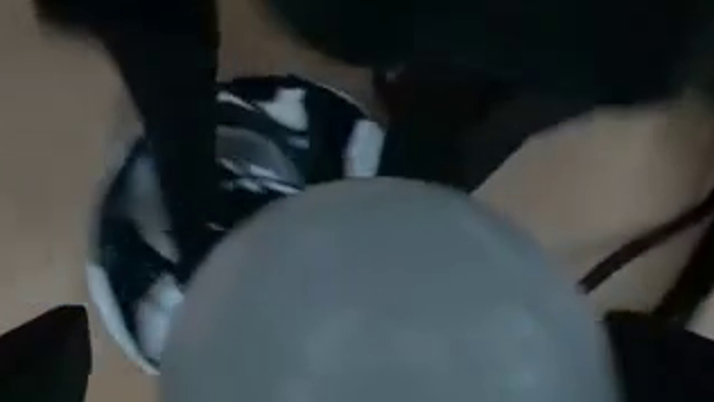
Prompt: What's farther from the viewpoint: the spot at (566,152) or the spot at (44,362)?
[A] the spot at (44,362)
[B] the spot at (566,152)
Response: B

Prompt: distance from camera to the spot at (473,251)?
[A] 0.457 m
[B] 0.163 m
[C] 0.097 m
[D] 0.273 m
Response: C

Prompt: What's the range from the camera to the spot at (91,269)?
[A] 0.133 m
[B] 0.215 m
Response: B

